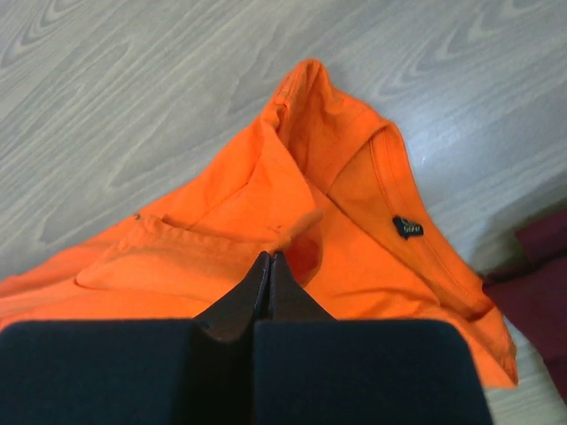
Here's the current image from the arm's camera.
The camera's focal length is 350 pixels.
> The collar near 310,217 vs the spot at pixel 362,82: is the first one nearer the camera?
yes
